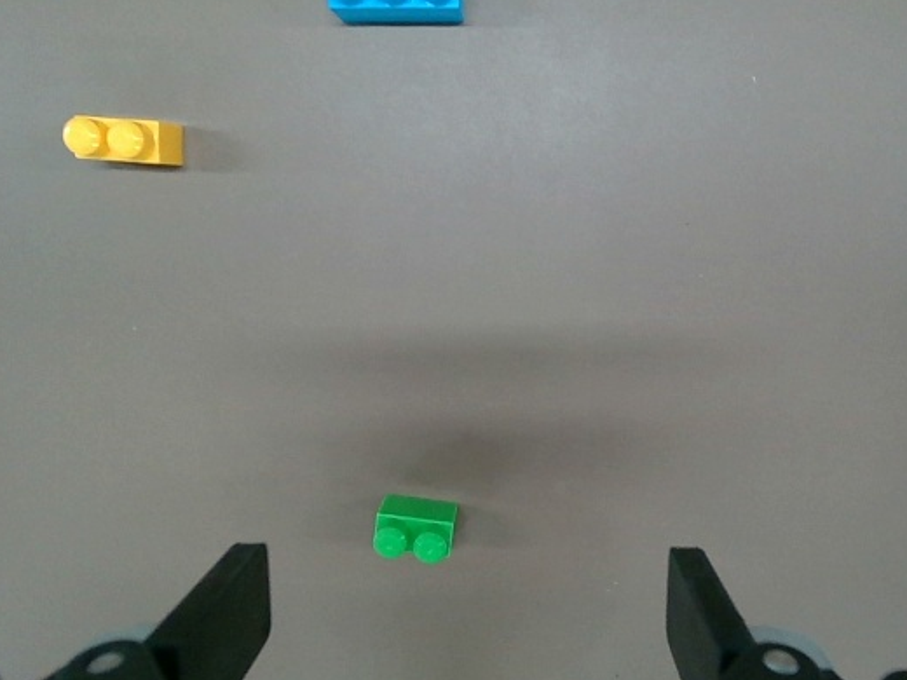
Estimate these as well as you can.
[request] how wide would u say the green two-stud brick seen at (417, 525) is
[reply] about 6.2 cm
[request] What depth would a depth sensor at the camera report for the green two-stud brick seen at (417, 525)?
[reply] about 53.7 cm
